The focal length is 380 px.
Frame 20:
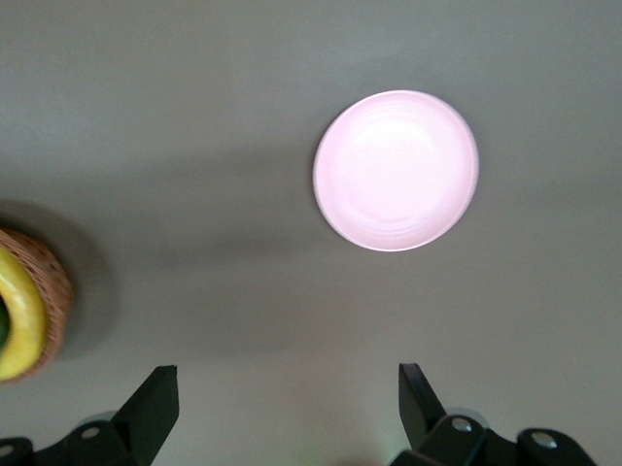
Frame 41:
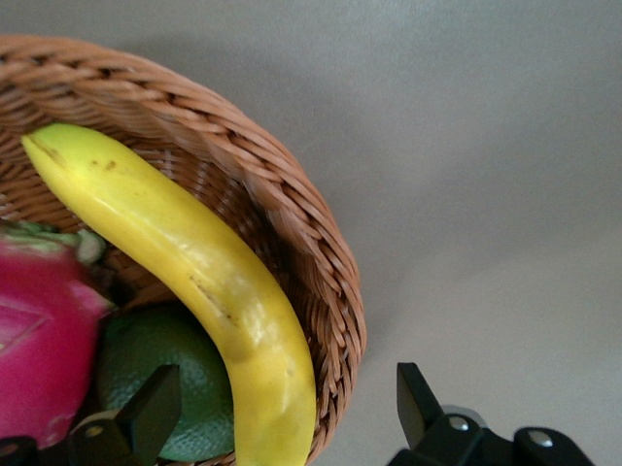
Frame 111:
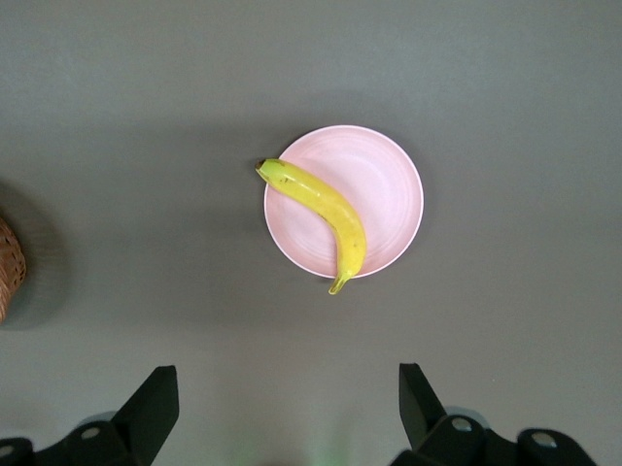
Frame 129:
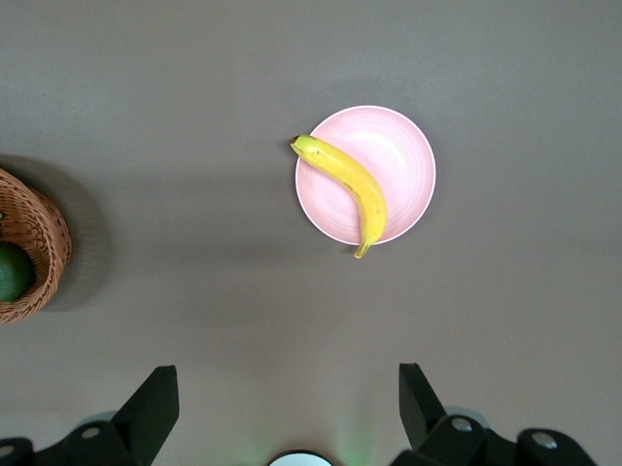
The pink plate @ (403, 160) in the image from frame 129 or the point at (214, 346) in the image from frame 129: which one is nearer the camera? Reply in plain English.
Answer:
The pink plate @ (403, 160) in the image from frame 129 is nearer.
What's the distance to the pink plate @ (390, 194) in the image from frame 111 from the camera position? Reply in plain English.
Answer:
Close to 48 centimeters.
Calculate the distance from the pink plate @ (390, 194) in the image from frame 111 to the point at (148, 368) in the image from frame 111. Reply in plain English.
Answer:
Approximately 47 centimeters.
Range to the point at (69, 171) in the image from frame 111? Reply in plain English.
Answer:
I'd estimate 50 centimeters.
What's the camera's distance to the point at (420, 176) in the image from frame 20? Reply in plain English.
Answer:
Maybe 48 centimeters.
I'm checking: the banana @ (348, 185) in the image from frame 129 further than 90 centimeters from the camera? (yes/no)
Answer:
no
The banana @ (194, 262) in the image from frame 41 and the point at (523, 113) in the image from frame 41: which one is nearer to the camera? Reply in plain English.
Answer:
Closer: the banana @ (194, 262) in the image from frame 41
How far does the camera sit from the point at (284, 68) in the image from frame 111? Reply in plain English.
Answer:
Looks like 44 centimeters.
